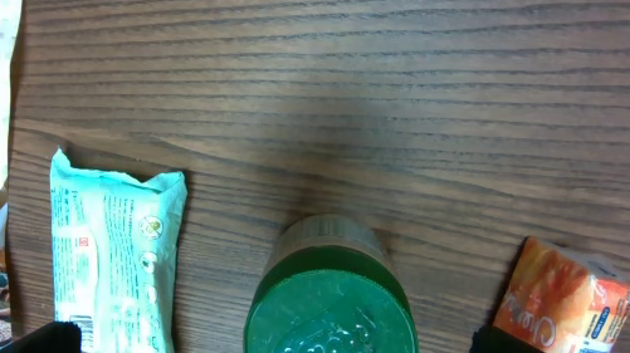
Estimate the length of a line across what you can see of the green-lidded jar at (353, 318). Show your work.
Real size ≈ 6.0 cm
Edge pixels: (247, 318), (413, 318)
Size in pixels = 413 - 247 = 166 px
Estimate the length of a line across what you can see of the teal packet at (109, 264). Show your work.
Real size ≈ 7.0 cm
Edge pixels: (51, 261), (176, 268)
Size in pixels = √((176 - 51)² + (268 - 261)²) = 125 px
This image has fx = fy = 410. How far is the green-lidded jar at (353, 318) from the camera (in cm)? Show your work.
Depth = focal length · real size / size in pixels = 410 · 6.0 / 166 = 14.8 cm
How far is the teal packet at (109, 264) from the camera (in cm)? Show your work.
Depth = focal length · real size / size in pixels = 410 · 7.0 / 125 = 23.0 cm
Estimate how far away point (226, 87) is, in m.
0.220
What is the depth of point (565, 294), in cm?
17.3
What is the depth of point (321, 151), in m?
0.220
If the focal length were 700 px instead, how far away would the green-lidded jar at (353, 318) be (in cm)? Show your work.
Depth = focal length · real size / size in pixels = 700 · 6.0 / 166 = 25.3 cm
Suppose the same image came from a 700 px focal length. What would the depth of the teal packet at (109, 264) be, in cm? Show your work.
Depth = focal length · real size / size in pixels = 700 · 7.0 / 125 = 39.2 cm
